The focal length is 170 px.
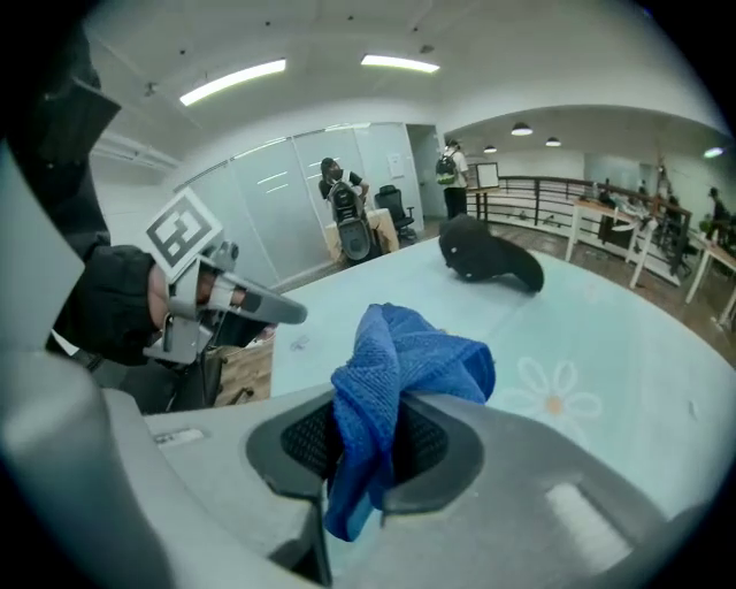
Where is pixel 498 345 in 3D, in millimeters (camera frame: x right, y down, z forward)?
(198, 78, 226)

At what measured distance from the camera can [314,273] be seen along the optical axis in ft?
10.120

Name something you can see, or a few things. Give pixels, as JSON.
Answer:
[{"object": "blue cloth", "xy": [397, 368]}]

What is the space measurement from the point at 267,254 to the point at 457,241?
3.166 meters

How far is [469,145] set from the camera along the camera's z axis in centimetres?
416.9

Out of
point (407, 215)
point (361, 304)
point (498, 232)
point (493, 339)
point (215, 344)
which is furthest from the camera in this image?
point (407, 215)

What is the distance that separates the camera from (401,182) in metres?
3.075

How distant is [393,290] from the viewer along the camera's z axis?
0.433 metres

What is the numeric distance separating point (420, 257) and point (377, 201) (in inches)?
114.91

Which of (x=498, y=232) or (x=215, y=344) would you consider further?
(x=498, y=232)

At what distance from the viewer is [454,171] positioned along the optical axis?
7.058 ft

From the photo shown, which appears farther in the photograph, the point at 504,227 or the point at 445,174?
the point at 504,227

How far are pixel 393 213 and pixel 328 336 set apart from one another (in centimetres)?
311.4

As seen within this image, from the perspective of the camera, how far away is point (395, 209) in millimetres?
2962

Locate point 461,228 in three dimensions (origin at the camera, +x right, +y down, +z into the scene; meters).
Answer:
(0.186, -0.136, 0.316)

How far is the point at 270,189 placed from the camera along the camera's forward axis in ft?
7.630

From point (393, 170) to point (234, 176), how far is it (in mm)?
2830

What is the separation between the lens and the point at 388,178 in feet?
9.678
